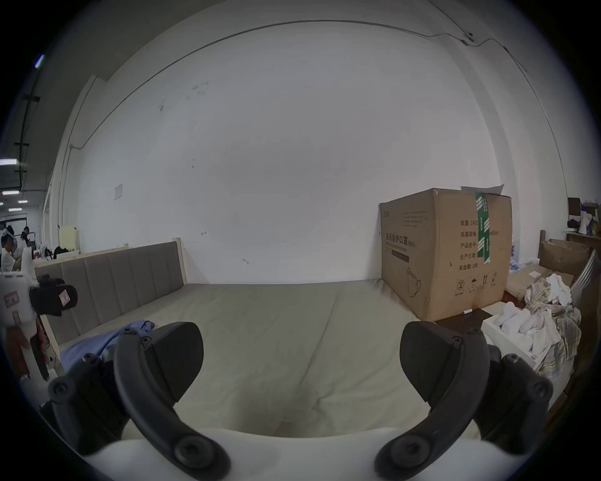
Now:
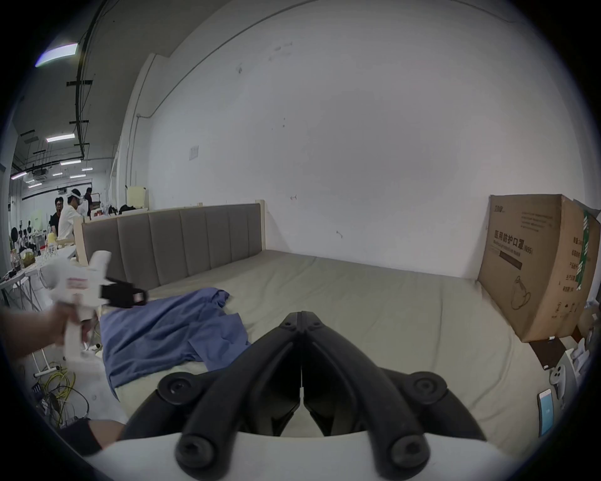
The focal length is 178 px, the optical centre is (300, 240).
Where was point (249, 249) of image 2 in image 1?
[172, 285]
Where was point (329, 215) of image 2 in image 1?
[235, 246]
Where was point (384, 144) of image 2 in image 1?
[276, 176]
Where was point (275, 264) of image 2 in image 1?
[193, 295]
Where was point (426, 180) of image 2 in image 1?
[315, 202]
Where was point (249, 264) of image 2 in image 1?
[172, 298]
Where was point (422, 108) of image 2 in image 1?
[311, 138]
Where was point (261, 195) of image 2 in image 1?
[177, 234]
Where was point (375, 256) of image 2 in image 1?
[280, 275]
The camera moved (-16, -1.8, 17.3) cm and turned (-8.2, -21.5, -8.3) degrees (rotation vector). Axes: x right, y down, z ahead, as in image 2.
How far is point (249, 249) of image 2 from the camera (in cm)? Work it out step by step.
Same point in image 1: (172, 285)
Lens distortion: too large to triangulate
Depth by eye ≈ 120.4 cm
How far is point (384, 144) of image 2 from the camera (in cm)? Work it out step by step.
Same point in image 1: (276, 176)
Lens distortion: too large to triangulate
Depth by eye ≈ 85.7 cm
